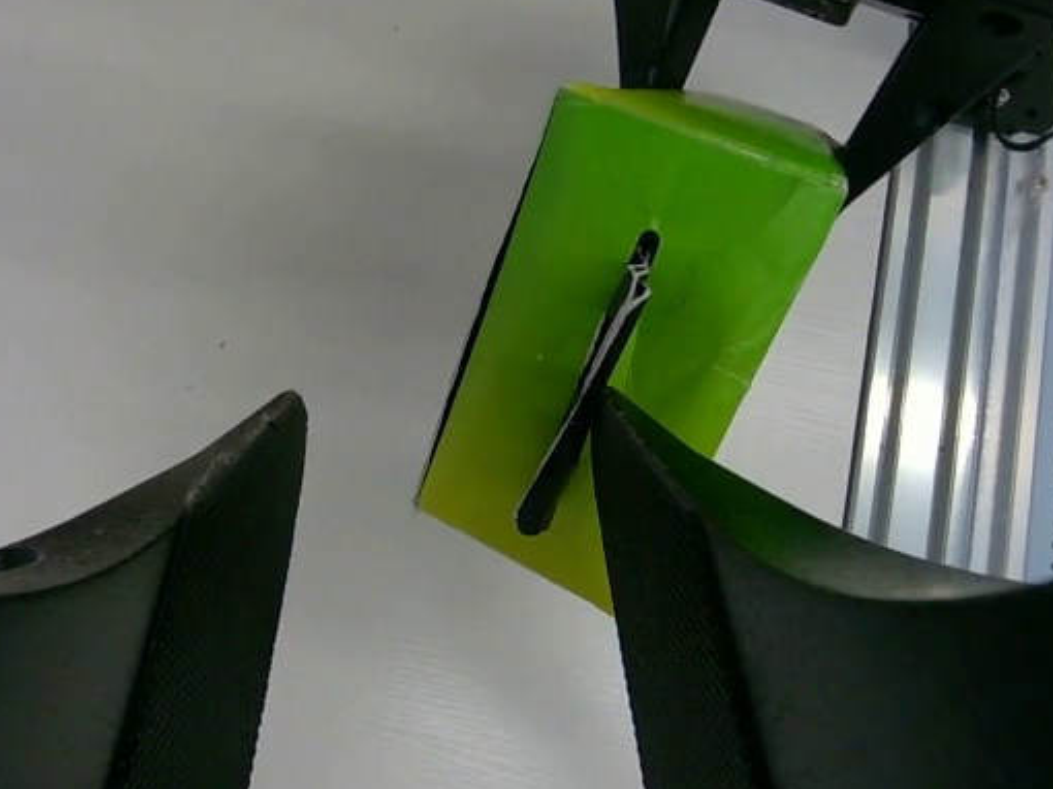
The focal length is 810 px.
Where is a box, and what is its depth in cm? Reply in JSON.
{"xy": [738, 188], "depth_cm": 14.0}
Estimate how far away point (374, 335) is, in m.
0.448
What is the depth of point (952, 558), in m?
0.413
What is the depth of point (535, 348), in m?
0.158
